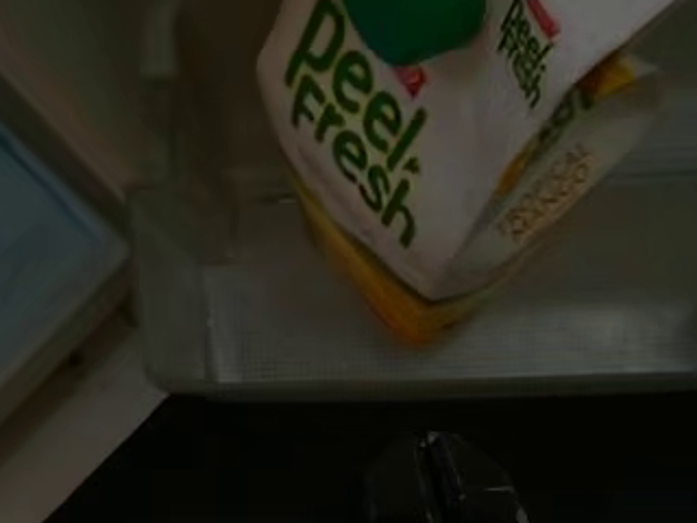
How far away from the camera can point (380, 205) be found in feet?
0.730

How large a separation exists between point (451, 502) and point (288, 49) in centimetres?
15.5

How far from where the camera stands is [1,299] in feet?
1.742

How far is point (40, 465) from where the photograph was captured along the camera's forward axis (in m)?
0.625

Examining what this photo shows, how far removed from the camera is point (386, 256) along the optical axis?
23.6 centimetres

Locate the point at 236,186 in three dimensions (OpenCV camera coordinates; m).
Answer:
(-0.040, -0.026, 0.324)

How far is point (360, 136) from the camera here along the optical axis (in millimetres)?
216

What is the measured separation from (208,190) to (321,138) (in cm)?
8.6

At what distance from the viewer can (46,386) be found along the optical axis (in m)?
0.636

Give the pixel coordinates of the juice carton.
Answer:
(465, 57)

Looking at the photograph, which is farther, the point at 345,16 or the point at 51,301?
the point at 51,301

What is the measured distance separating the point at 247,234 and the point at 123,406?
1.155 feet

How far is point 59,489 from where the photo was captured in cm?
62.2

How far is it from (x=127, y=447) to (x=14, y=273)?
0.168 metres

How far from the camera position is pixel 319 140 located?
225mm

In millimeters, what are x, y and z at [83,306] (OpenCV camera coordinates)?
(-175, 30, 592)
